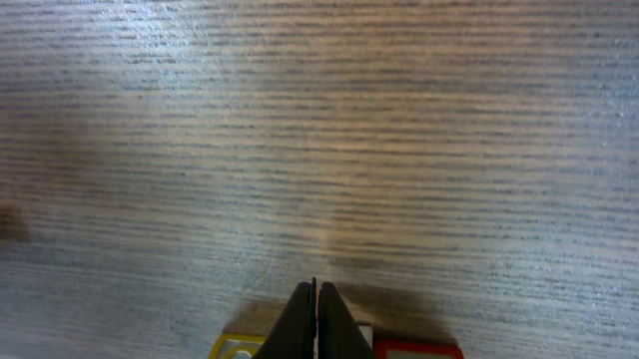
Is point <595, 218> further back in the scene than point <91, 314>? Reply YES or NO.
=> NO
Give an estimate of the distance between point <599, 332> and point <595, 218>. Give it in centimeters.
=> 4.2 centimeters
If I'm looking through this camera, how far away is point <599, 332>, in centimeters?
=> 10.0 centimeters
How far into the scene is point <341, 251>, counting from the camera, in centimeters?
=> 10.3 centimeters
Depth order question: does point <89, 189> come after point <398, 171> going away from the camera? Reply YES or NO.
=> YES
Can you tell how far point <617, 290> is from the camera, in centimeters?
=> 9.3 centimeters
